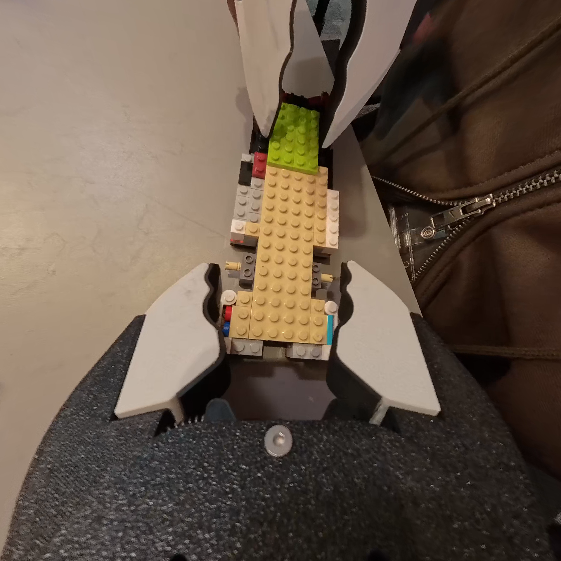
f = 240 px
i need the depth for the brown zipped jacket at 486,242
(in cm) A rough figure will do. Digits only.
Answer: 14
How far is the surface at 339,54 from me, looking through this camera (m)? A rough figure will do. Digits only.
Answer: 0.12
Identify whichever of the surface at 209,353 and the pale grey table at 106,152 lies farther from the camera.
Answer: pale grey table at 106,152
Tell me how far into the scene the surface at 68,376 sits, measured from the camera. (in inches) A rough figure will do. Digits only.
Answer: 5
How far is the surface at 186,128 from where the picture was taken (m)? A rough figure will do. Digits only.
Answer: 0.16
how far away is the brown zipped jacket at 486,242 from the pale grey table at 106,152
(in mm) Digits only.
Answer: 237
